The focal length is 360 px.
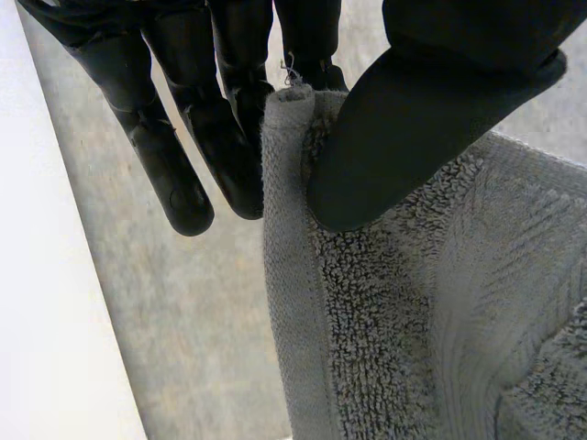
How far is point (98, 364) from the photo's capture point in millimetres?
577

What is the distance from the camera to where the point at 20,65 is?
663 millimetres

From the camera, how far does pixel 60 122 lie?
0.683 meters

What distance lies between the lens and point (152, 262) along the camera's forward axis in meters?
0.667

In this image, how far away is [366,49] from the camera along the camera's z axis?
710 mm

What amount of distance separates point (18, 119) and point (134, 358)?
0.475 meters

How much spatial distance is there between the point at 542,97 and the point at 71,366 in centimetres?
95.7

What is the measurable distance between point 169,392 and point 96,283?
238 millimetres

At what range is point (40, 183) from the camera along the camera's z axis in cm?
63.0

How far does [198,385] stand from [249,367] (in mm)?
98

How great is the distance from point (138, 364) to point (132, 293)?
5.04 inches

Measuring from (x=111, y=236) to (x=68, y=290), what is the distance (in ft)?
0.392

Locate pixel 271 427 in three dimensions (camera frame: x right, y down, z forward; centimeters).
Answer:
(-4.0, 36.9, 64.5)

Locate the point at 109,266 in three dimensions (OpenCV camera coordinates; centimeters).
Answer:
(-34.3, 8.0, 66.4)

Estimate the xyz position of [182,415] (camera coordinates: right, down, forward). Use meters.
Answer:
(-0.201, 0.348, 0.644)

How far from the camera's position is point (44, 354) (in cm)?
49.4

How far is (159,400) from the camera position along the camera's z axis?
2.117ft

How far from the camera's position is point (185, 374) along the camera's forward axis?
65.1 centimetres
